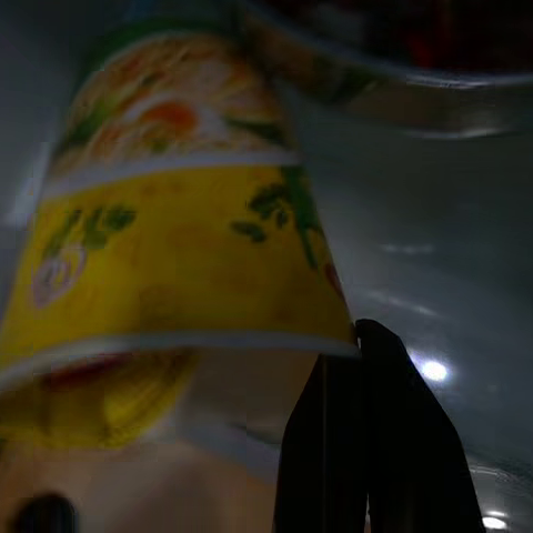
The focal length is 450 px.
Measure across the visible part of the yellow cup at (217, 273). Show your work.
True size ≈ 6.6 cm
Edges: (38, 209), (349, 320)
Size in the image = √((349 − 38)² + (320 − 209)²) = 330 px
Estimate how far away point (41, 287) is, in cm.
7.7
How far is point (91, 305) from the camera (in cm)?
7.1
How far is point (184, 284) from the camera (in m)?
0.071
